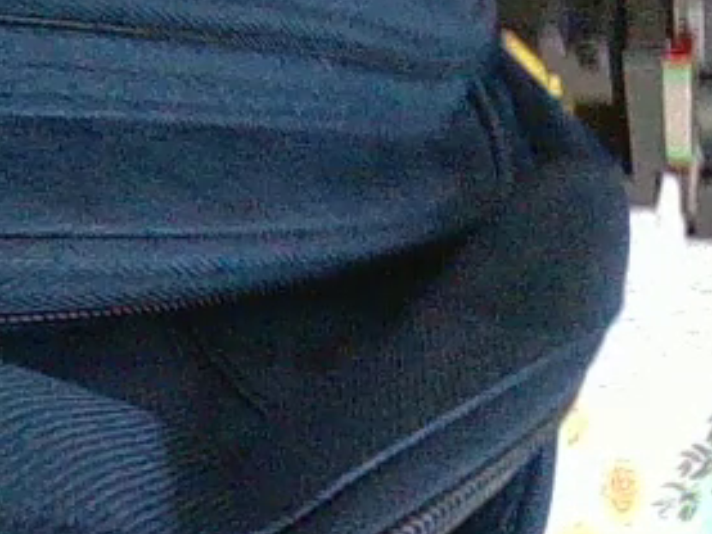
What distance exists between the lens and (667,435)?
42.8 centimetres

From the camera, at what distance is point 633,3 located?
0.852 feet

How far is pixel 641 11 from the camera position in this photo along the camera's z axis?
25.8cm

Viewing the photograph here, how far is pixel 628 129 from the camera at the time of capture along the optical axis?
0.902 feet

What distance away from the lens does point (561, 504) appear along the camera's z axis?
37.7 centimetres

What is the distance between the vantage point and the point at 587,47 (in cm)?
26.1

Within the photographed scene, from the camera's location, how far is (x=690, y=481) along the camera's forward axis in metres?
0.43

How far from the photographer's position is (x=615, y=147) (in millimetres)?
288

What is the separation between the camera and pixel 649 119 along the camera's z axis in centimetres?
26.8
